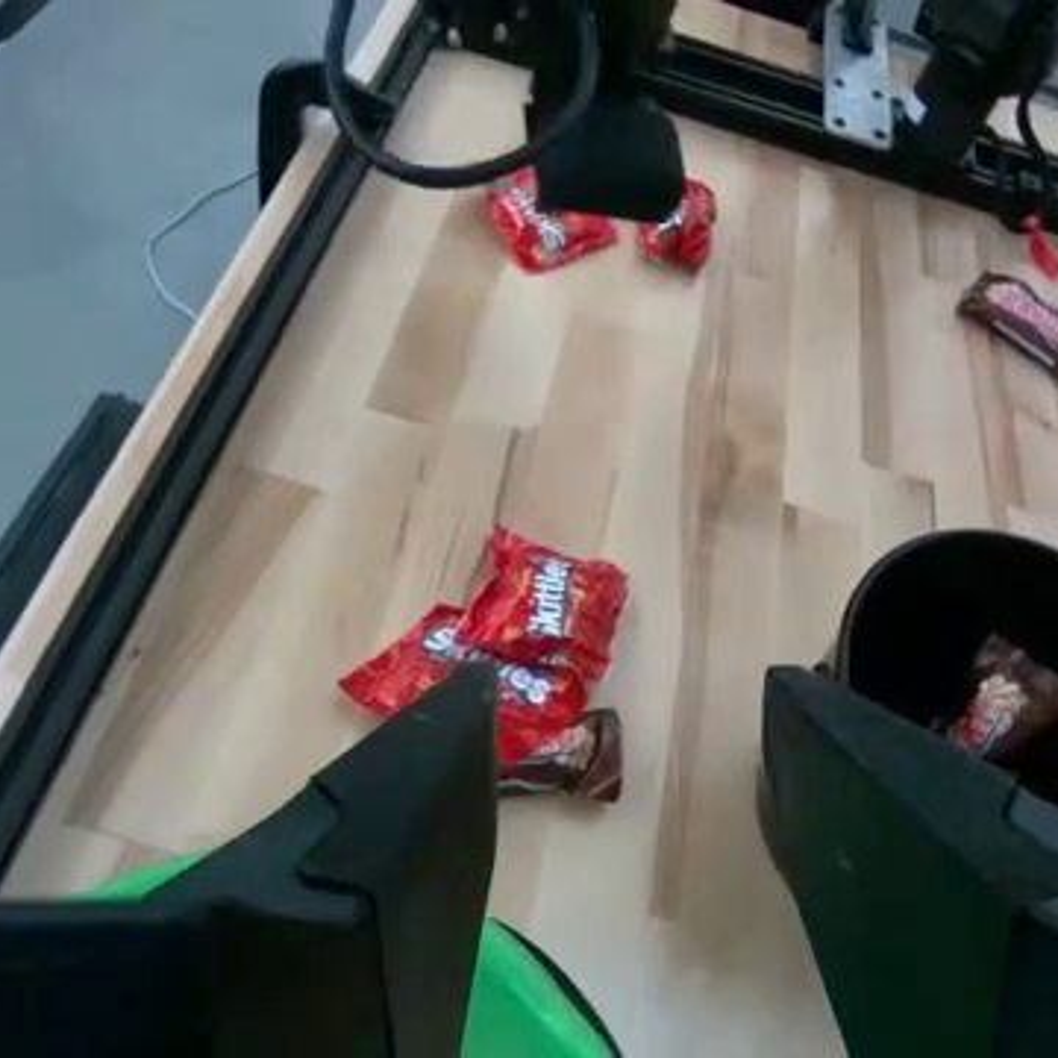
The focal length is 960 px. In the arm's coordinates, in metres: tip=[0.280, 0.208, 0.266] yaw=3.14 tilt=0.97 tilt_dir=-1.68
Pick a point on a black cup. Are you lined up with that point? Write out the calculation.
Black cup: pixel (1041, 706)
Going straight down, the gripper lands at: (503, 960)
Offset right in the picture ≈ 0.222 m
Offset up in the picture ≈ 0.116 m
Picture right, in the arm's axes = (cos(yaw), sin(yaw)) = (cos(3.14), sin(3.14)) = (-1.000, 0.002)
Picture up, in the arm's axes = (-sin(yaw), cos(yaw)) = (-0.002, -1.000)
Move = offset right × picture right + offset up × picture up = 0.222 × (-1.000, 0.002) + 0.116 × (-0.002, -1.000) = (-0.222, -0.116) m
Target = tip + move = (0.280, 0.208) + (-0.222, -0.116) = (0.058, 0.092) m
Distance to move = √((-0.222)² + (-0.116)²) = 0.250 m
Lined up (within 0.02 m)? 0.250 ≥ 0.02, so no
